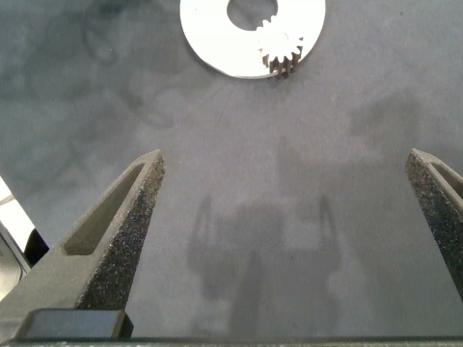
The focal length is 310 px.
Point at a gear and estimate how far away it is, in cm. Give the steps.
Location: (281, 48)
Edge pixels: (263, 63), (287, 33)
Span in the image = √((287 - 263)² + (63 - 33)²) = 38 px
Physical span ≈ 3.1 cm
Depth = focal length · physical span / span in the image = 310 · 3.1 / 38 = 25.3 cm
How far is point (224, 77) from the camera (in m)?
0.297
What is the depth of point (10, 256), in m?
0.343
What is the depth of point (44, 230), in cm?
28.9
